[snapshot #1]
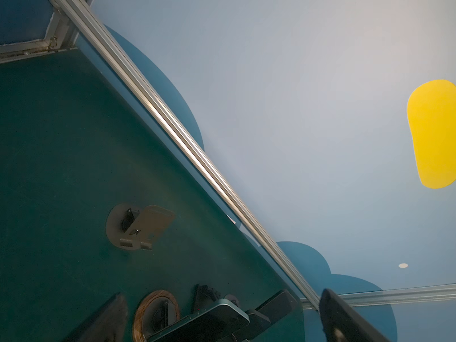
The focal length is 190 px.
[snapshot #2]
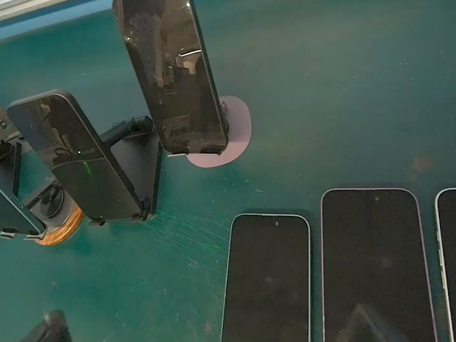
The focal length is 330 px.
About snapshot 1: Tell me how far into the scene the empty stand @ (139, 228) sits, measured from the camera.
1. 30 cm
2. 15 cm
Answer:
1
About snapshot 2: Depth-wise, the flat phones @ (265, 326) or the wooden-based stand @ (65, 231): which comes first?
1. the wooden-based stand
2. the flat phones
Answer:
2
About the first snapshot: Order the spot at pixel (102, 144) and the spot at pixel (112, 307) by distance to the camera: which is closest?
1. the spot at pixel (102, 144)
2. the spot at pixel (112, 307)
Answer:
2
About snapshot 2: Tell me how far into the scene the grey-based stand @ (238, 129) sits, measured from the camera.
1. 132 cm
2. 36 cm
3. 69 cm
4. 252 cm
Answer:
2
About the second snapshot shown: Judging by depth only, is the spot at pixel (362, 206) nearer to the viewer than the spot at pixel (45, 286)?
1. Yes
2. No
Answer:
1
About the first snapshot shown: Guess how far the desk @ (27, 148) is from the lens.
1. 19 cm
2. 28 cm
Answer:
2
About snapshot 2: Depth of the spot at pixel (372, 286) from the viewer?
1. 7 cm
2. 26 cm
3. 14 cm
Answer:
2
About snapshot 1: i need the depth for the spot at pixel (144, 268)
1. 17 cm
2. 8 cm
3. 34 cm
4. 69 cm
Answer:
3
